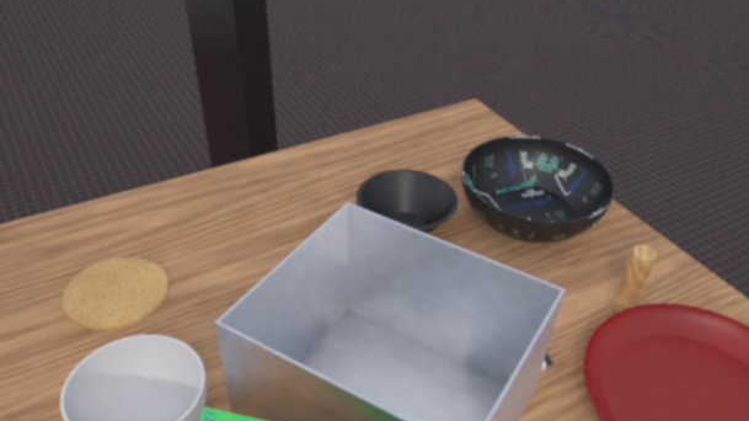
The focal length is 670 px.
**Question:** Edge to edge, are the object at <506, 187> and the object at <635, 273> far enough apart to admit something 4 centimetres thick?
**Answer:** Yes.

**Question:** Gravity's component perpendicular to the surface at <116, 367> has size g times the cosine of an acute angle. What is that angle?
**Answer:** 73 deg.

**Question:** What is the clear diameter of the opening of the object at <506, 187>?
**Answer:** 17 centimetres.

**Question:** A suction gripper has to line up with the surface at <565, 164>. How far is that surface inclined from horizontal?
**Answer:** 66 deg.

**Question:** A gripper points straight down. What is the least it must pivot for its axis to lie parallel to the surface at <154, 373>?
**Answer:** 31 deg.

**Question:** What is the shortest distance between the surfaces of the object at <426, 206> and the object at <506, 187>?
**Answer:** 1 centimetre.

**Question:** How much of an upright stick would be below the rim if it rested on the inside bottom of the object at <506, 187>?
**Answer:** 5 centimetres.

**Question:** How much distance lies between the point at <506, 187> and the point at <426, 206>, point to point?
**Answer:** 12 centimetres.

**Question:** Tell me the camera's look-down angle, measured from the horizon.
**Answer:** 37 deg.

